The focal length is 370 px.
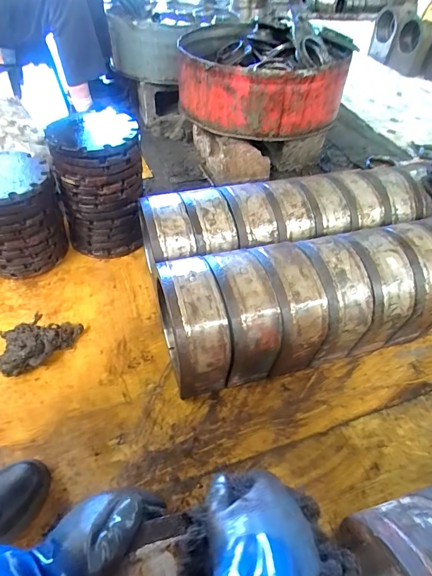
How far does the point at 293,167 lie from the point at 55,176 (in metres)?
0.844

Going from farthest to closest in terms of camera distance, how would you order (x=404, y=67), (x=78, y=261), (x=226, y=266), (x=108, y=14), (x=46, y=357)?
1. (x=404, y=67)
2. (x=108, y=14)
3. (x=78, y=261)
4. (x=46, y=357)
5. (x=226, y=266)

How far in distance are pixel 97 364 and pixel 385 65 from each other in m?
2.292

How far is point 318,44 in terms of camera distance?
1.067 meters

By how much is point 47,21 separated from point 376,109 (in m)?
1.457

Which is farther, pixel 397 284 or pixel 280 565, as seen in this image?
pixel 397 284

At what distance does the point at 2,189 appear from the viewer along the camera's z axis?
0.813 meters

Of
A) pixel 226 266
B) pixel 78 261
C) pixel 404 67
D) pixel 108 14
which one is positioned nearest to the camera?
pixel 226 266

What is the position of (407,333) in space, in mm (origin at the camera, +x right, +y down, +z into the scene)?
(414, 98, 800)

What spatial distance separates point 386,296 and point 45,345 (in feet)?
2.242

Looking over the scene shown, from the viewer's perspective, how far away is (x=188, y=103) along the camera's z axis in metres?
1.191

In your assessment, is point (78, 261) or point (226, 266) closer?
point (226, 266)

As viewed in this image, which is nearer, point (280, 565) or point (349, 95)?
point (280, 565)

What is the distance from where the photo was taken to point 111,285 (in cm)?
93.8

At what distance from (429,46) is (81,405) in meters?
2.314

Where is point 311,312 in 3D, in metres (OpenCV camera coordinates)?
(0.169, 0.044, 0.657)

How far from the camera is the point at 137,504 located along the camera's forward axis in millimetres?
391

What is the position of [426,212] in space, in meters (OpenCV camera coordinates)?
(0.502, -0.181, 0.879)

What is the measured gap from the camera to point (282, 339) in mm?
662

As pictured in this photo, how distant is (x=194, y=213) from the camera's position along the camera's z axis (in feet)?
2.625

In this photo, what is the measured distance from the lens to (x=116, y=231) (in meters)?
0.984

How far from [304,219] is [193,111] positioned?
566 mm

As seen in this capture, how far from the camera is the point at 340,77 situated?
1.081 metres
